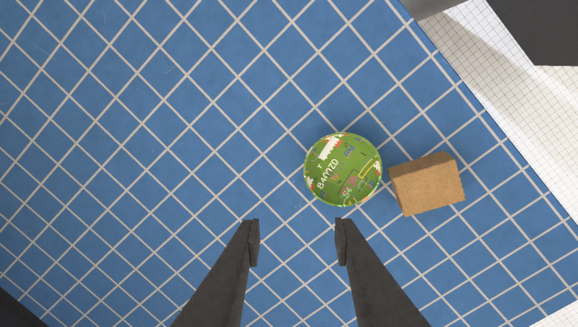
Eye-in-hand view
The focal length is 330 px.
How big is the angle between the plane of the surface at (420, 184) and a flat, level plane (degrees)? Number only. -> 0
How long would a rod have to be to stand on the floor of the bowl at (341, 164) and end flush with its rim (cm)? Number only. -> 2.0
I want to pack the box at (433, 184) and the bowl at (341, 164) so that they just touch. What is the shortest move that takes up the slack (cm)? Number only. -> 0.9
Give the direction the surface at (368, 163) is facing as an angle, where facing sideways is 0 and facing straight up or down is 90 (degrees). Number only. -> 53
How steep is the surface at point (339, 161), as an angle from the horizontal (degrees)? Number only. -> 0
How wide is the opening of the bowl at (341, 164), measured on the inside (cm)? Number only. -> 8.1
